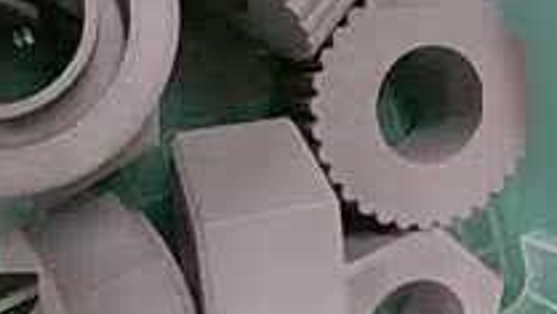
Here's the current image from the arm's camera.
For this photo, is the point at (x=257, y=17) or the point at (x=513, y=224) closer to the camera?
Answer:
The point at (x=257, y=17)
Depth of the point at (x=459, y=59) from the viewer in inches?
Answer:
About 9.6 inches
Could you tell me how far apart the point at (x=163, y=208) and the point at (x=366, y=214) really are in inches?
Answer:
About 3.6 inches
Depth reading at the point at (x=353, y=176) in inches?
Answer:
About 9.2 inches
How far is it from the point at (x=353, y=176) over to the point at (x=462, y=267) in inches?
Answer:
About 2.8 inches
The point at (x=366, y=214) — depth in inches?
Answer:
About 9.3 inches
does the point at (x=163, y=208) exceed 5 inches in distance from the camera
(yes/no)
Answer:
Yes
